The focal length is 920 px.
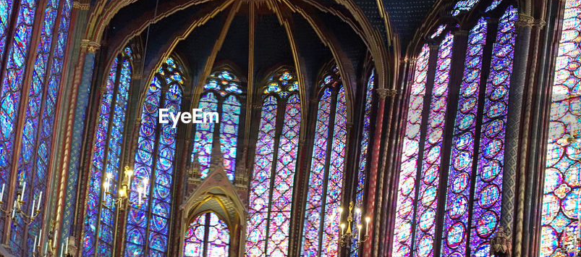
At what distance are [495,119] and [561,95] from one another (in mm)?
1550

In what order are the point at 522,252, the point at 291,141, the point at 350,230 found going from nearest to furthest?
1. the point at 522,252
2. the point at 350,230
3. the point at 291,141

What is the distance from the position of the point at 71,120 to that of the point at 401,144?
6998 millimetres

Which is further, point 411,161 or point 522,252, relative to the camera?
point 411,161

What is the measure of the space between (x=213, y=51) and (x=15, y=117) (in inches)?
370

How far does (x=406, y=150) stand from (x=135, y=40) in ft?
25.3

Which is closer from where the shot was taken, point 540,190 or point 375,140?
point 540,190

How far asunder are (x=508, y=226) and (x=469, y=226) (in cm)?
170

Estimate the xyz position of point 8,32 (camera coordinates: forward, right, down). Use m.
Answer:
(14.40, -4.43, -1.50)

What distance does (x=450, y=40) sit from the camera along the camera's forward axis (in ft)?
66.3

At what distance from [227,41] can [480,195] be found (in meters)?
9.61

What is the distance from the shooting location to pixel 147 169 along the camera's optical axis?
23.0m

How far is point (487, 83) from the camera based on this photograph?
18.5 metres

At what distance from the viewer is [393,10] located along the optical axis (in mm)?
20627

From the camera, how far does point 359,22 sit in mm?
20890

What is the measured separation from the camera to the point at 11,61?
47.9 feet

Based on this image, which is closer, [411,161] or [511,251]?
[511,251]

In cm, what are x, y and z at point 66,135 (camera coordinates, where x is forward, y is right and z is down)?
(1713, -418, 12)

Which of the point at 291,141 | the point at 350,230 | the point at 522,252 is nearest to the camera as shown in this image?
the point at 522,252

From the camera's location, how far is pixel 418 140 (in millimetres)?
19513

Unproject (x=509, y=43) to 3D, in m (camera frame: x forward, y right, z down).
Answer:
(18.56, 4.42, -1.71)

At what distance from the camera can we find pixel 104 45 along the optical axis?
849 inches

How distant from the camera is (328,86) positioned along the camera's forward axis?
24090 mm
